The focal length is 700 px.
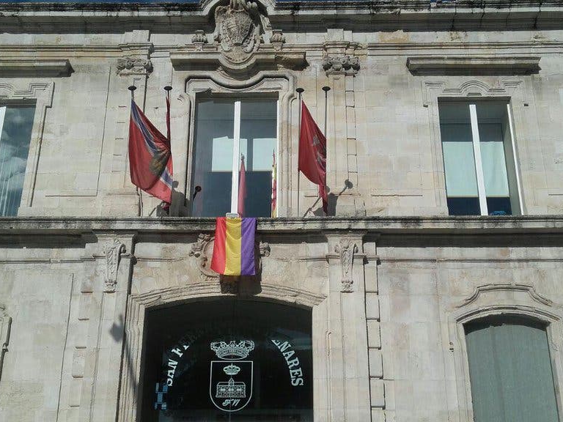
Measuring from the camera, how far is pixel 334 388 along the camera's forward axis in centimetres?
1126

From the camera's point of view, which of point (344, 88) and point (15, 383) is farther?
point (344, 88)

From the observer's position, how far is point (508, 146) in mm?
13648

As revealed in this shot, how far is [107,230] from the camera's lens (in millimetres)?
12219

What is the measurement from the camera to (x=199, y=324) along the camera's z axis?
1246cm

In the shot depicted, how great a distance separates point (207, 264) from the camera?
40.1 ft

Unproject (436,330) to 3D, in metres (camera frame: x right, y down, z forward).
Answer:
(2.61, 2.00, 11.79)

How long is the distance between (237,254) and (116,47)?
210 inches

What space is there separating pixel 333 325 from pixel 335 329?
7cm

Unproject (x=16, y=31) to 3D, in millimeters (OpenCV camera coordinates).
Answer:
(-5501, -3736, 14511)

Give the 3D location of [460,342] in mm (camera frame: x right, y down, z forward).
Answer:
(2977, 2194, 11695)

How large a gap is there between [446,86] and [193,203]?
215 inches

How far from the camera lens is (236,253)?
11941 millimetres

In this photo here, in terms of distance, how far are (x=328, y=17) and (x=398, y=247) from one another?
200 inches

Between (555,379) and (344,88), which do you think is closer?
(555,379)

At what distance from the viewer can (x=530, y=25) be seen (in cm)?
1423

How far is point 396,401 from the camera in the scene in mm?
11307

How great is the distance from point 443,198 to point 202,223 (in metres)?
4.39

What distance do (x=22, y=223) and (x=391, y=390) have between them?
6.95m

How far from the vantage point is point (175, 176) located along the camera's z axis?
42.9 feet

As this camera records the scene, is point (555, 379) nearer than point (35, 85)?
Yes
